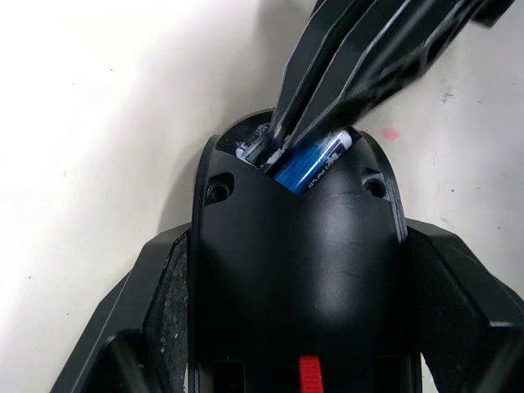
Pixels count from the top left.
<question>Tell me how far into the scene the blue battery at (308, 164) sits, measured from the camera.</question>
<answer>8.6 centimetres</answer>
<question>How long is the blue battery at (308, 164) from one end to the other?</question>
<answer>2.1 centimetres</answer>
